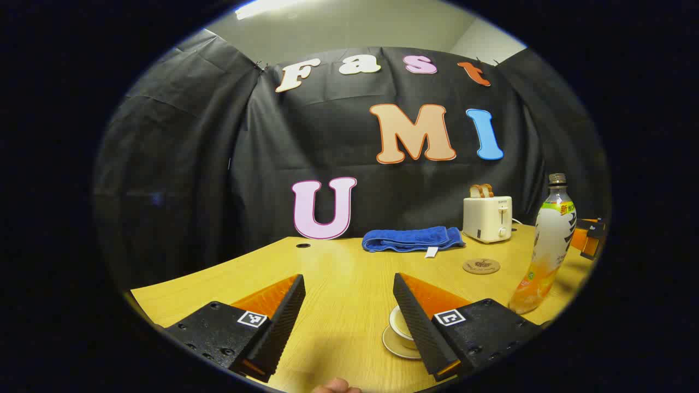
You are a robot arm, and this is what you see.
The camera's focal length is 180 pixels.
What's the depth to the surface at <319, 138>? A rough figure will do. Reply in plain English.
From the viewpoint of this photo, the surface at <319, 138> is 80 cm away.

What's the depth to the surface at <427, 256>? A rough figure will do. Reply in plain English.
From the viewpoint of this photo, the surface at <427, 256> is 42 cm away.

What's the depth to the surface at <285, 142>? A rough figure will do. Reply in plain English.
From the viewpoint of this photo, the surface at <285, 142> is 83 cm away.

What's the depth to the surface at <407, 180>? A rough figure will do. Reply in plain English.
From the viewpoint of this photo, the surface at <407, 180> is 71 cm away.

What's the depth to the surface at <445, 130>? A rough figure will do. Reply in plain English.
From the viewpoint of this photo, the surface at <445, 130> is 65 cm away.

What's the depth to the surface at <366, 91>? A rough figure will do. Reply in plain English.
From the viewpoint of this photo, the surface at <366, 91> is 72 cm away.

